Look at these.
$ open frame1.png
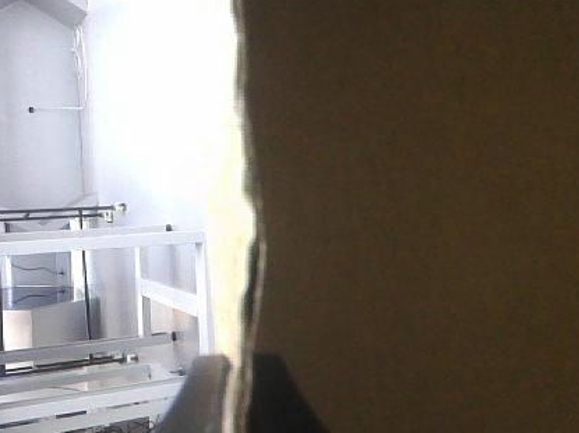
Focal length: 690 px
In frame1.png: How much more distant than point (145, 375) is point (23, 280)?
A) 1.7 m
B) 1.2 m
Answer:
B
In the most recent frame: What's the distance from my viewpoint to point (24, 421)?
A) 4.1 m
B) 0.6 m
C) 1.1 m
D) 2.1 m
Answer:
D
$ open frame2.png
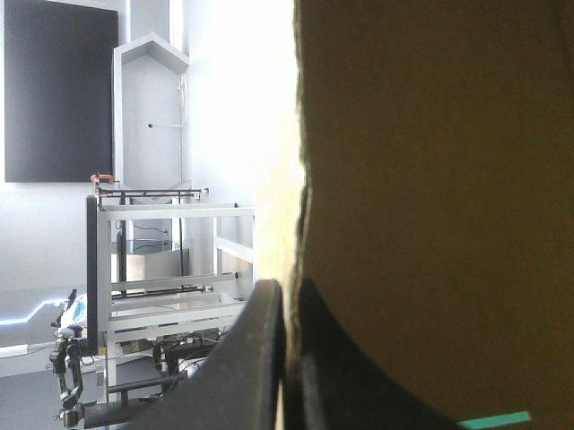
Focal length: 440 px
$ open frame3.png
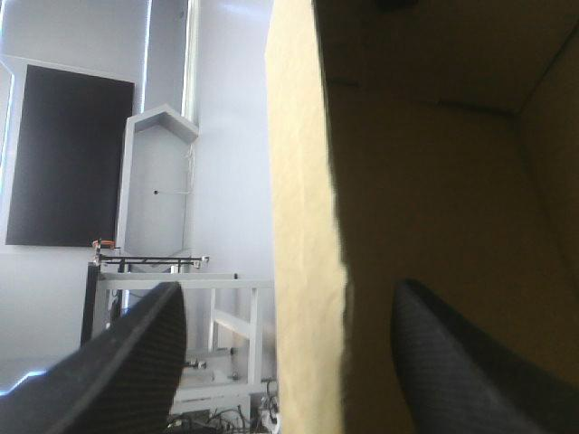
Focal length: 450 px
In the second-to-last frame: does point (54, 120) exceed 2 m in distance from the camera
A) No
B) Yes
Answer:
B
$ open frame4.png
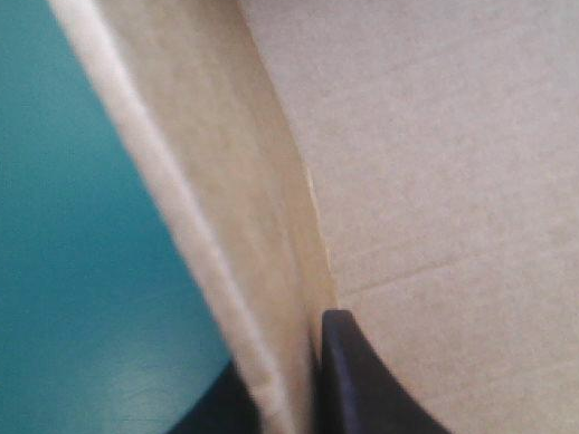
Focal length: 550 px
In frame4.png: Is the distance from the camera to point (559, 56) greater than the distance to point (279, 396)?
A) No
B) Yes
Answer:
B
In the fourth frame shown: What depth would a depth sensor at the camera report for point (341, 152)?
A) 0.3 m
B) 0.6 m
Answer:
A
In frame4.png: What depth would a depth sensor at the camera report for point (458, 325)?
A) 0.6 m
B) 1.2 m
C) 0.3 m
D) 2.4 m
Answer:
C
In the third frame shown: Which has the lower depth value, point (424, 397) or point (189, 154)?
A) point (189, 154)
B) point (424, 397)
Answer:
B
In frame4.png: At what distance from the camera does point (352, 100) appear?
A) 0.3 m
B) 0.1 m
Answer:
A
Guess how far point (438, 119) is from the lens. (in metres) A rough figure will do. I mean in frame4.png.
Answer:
0.3 m.
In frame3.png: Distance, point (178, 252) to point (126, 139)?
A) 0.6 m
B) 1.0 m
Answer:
B
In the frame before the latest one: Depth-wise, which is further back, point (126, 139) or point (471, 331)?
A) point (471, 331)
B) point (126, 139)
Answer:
B
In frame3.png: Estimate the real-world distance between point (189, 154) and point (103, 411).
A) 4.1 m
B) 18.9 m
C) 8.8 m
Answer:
A
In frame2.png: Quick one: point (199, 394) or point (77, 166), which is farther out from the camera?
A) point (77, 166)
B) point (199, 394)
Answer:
A
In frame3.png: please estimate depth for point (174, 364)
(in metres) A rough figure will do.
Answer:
0.1 m.
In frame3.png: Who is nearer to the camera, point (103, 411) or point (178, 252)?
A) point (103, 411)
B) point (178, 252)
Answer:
A
